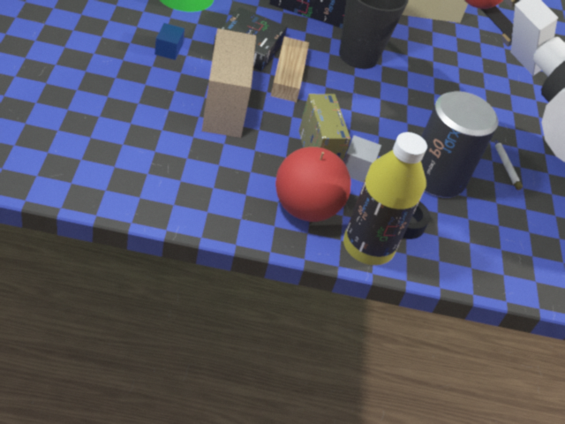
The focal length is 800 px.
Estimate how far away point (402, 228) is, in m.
0.83
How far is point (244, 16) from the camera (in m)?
1.09
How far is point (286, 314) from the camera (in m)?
1.67
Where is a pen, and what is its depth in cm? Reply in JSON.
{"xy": [508, 165], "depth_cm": 101.2}
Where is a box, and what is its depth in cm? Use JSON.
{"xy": [324, 124], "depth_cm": 91.4}
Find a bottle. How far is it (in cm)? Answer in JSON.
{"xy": [387, 202], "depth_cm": 79.7}
